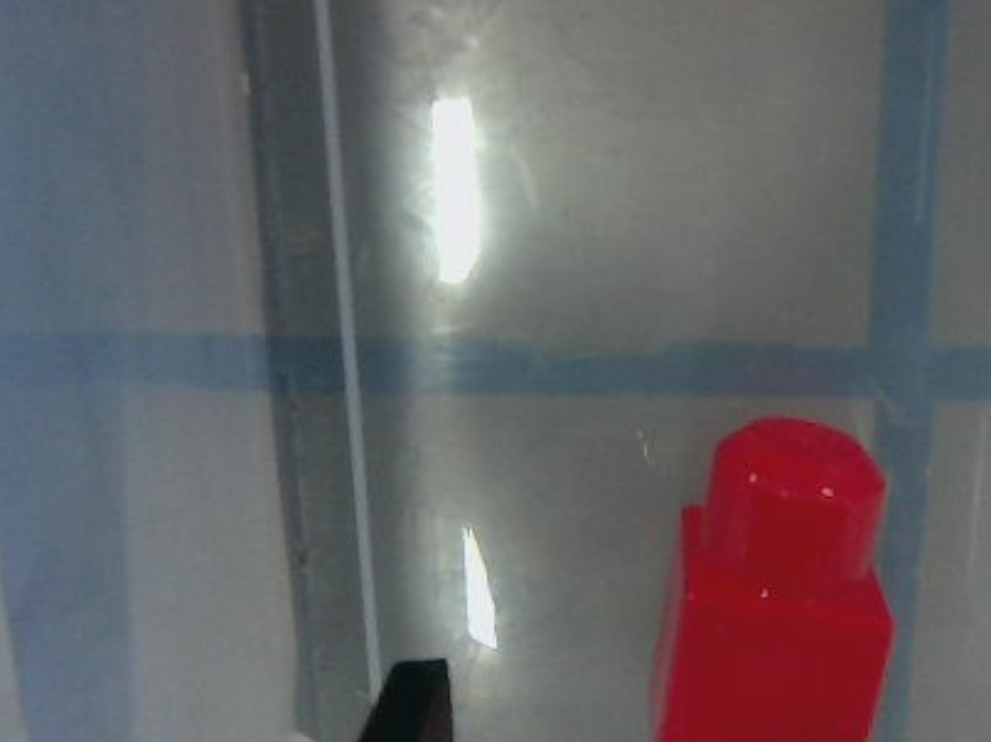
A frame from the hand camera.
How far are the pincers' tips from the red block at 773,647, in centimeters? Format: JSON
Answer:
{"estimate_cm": 0.9}
